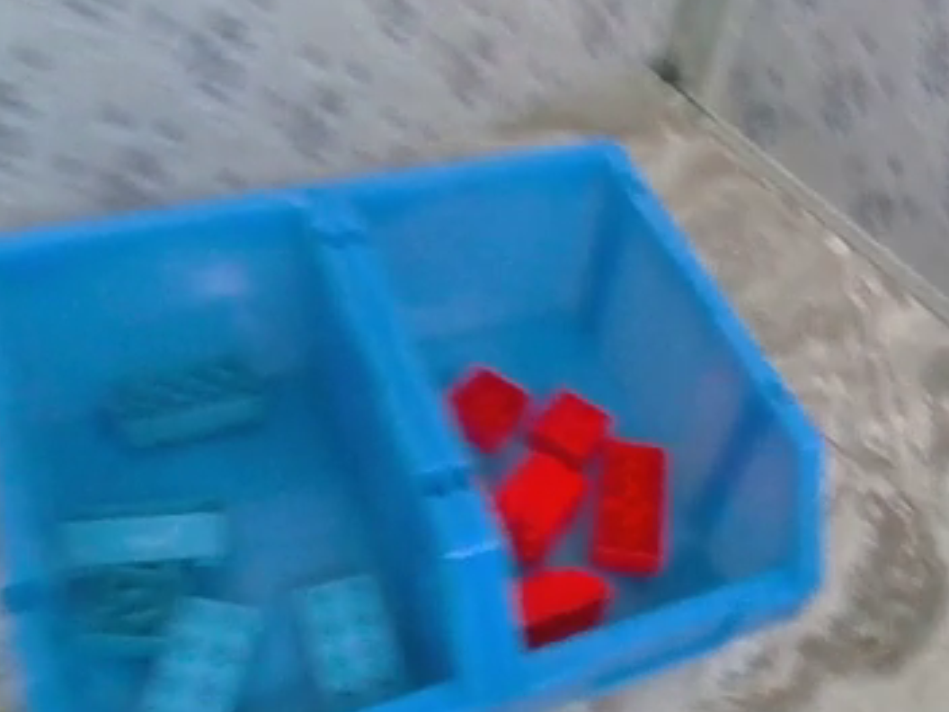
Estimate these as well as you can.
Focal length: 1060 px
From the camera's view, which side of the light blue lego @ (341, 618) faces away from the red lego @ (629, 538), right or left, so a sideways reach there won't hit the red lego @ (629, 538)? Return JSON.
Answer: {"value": "left"}
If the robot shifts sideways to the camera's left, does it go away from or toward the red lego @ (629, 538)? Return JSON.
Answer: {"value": "away from"}
